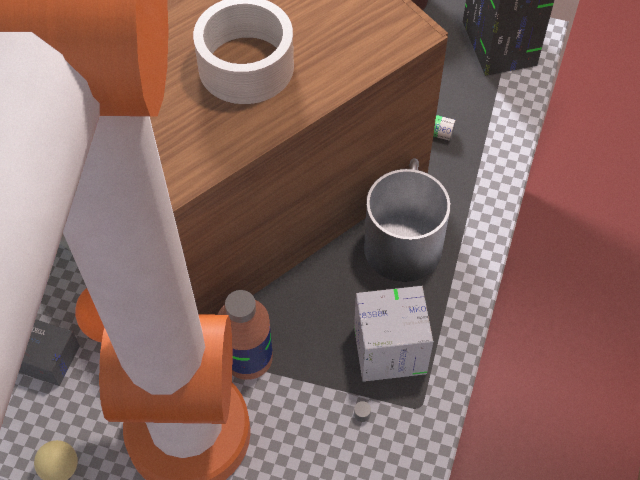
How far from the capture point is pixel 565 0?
1.662 m

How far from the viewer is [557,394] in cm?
191.5

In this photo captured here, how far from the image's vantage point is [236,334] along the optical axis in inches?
41.71

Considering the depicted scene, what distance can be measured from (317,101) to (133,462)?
405 millimetres

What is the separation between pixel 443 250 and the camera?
4.010 ft

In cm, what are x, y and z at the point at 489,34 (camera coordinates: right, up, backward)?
(20.9, 25.3, -130.3)

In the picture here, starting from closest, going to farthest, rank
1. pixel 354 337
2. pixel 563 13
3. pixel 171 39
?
1. pixel 171 39
2. pixel 354 337
3. pixel 563 13

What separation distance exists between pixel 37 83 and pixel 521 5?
0.868 m

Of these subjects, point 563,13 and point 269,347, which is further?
point 563,13

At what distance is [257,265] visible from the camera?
1148mm

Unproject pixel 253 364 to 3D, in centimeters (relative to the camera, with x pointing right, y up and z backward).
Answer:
(-7.0, -13.0, -110.9)

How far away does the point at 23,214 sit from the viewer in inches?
18.94

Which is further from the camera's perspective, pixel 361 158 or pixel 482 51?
pixel 482 51

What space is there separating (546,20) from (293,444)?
598mm

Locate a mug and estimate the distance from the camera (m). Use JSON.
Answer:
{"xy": [406, 215], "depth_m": 1.242}

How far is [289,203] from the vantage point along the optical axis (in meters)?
1.095

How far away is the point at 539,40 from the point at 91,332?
2.139 feet

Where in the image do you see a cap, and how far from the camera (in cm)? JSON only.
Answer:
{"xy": [362, 411], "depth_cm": 110.6}

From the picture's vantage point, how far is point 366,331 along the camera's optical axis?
107.8 cm
